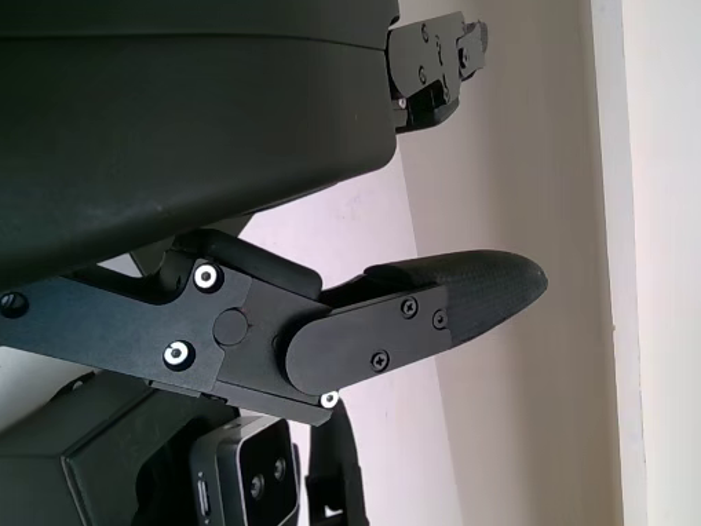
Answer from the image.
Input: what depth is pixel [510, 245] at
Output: I'd estimate 0.558 m.
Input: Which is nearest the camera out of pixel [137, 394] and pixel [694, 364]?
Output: It looks like pixel [137, 394] is nearer.
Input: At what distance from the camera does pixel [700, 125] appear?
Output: It's about 0.491 m away.
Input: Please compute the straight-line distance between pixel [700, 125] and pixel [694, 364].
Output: My estimate is 0.245 m.
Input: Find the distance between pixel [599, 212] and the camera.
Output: About 0.519 m.
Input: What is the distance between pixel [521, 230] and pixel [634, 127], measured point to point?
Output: That's roughly 0.138 m.
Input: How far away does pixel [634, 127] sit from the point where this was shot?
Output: Somewhere near 0.506 m.
